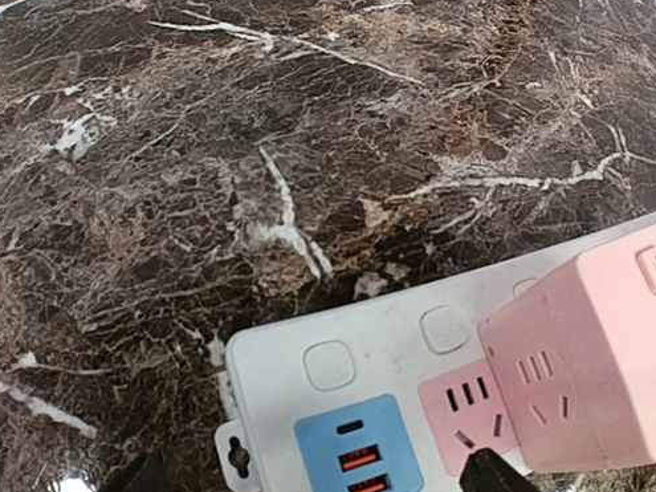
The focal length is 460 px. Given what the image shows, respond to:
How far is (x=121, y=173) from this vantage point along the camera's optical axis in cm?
19.3

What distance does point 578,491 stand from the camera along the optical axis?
0.160 m

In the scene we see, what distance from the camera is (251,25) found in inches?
9.89

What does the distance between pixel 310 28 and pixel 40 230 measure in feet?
0.630

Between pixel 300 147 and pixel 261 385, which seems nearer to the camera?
pixel 261 385

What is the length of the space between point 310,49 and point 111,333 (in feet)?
0.614

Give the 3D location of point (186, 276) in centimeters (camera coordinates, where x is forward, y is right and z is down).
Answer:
(17.7, -5.7, 1.2)

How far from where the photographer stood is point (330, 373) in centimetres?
13.8

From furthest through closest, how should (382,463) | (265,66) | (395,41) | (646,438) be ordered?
(395,41) → (265,66) → (382,463) → (646,438)

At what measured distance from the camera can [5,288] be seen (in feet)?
0.524

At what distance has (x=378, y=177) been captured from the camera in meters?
0.214

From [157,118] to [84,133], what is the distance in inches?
1.51

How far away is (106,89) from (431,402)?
0.708ft

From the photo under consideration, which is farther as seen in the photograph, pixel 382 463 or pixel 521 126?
pixel 521 126

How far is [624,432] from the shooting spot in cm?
9.0

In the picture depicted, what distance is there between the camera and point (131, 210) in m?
0.186

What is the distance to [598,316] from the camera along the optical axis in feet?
0.321

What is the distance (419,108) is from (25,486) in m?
0.259

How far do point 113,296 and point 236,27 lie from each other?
0.176m

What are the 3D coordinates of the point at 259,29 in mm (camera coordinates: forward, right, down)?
(250, -41, -130)

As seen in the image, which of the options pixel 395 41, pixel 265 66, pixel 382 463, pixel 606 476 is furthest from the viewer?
pixel 395 41

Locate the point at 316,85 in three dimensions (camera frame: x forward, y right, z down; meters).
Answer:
(0.235, -0.006, -0.086)

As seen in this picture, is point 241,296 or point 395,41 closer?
point 241,296
